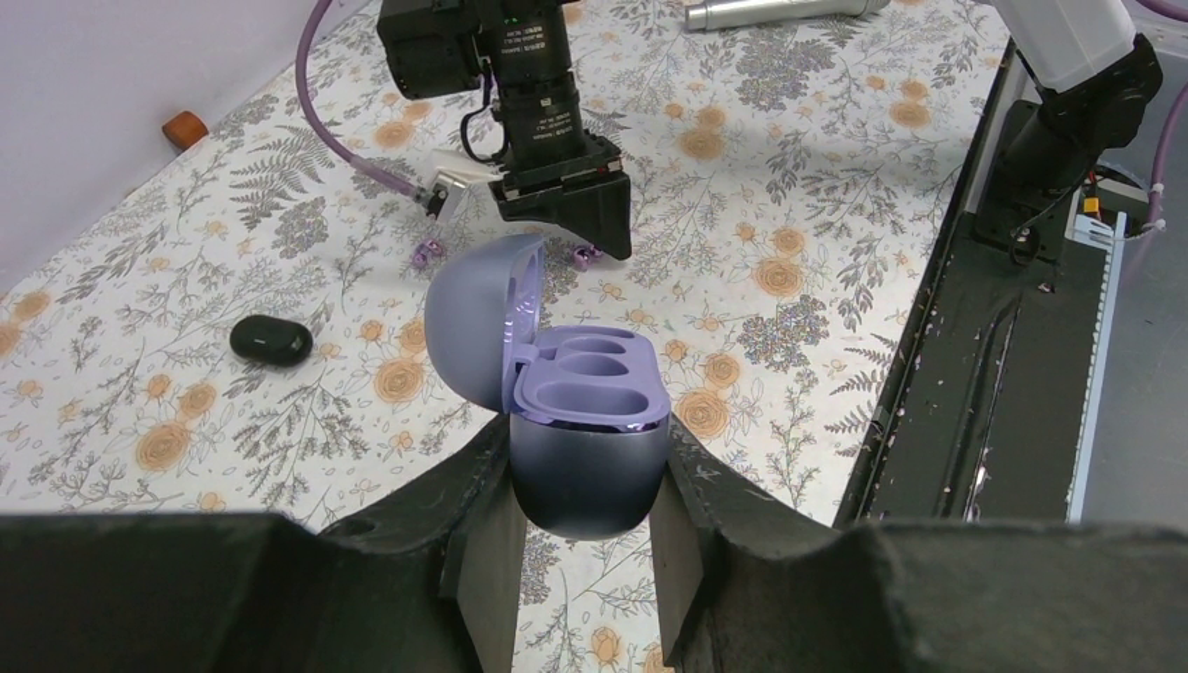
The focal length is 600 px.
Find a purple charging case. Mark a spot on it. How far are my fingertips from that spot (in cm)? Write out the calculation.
Where the fingertips would meet: at (588, 419), depth ≈ 14.9 cm
Purple charging case: at (566, 377), depth ≈ 10.5 cm
Ahead = object depth - fingertip depth = 10.5 - 14.9 = -4.4 cm
Right of the fingertips ≈ -0.3 cm
Down from the fingertips ≈ -1.3 cm
Straight-line distance = √(ahead² + right² + down²) = √((-4.4)² + (-0.3)² + (-1.3)²) = 4.6 cm
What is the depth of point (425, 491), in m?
0.089
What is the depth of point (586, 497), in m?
0.096
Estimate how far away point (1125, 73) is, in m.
0.431
